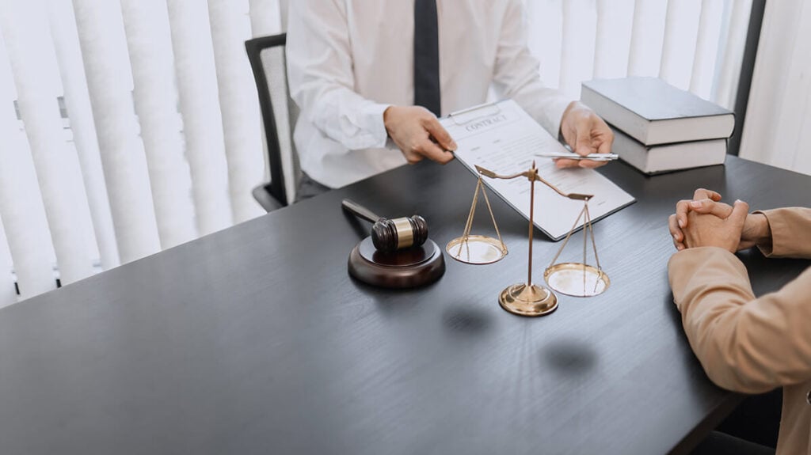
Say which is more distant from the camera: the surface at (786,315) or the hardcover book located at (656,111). My answer is the hardcover book located at (656,111).
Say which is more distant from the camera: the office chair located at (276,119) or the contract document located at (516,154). My answer is the office chair.
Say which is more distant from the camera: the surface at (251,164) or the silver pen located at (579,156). My answer is the surface at (251,164).
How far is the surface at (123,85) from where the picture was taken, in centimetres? I'd say 193.3 centimetres.
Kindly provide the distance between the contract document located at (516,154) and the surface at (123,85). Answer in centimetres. 80.7 centimetres
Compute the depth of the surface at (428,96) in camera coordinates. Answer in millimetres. It's about 1791 millimetres away.
